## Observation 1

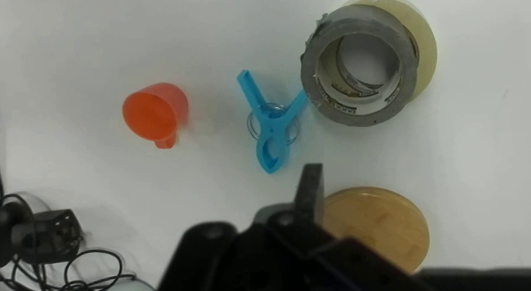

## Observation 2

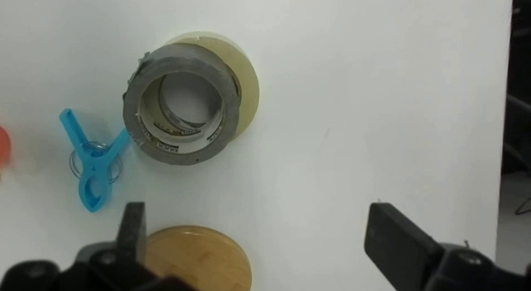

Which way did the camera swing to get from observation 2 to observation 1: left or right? Left
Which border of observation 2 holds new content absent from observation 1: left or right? Right
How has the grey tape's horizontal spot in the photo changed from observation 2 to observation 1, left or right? Right
